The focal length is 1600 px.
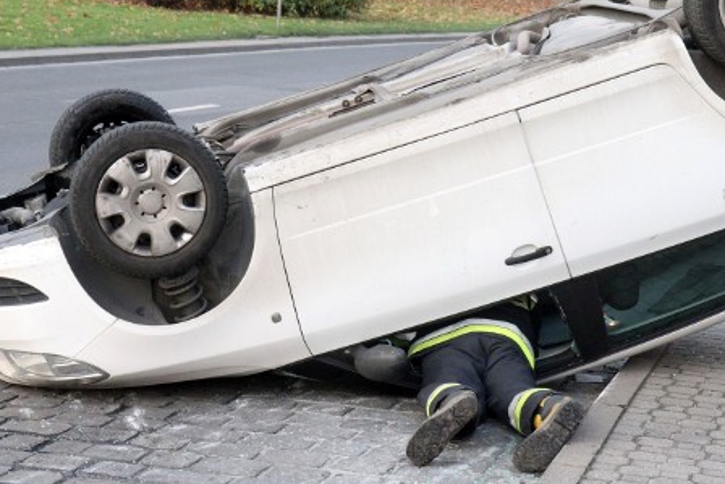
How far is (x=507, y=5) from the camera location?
49.2 meters

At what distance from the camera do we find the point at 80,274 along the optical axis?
6.56 meters

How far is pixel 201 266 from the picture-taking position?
6.67 meters

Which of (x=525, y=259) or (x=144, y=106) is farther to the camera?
(x=144, y=106)

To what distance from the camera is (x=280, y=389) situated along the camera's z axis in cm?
704

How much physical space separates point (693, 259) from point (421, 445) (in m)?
1.61

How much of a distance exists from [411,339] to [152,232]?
116cm

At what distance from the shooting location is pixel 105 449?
6131 millimetres

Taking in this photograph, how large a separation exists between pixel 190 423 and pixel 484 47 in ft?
7.70

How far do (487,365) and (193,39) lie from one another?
22.4 m

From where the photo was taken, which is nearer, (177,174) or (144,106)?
(177,174)

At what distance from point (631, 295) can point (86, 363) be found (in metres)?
2.29

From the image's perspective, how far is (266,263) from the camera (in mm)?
6466

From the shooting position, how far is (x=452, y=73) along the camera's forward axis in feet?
23.8

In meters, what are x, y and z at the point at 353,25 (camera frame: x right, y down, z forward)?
(-0.20, -4.79, 35.28)

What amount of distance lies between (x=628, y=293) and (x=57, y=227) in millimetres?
2396

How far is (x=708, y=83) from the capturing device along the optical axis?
6.74 meters

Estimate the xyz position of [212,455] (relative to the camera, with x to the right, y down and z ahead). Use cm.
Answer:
(-57, 81, 607)

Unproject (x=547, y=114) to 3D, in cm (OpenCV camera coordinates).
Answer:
(75, -52, 645)

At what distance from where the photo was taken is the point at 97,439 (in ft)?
20.5
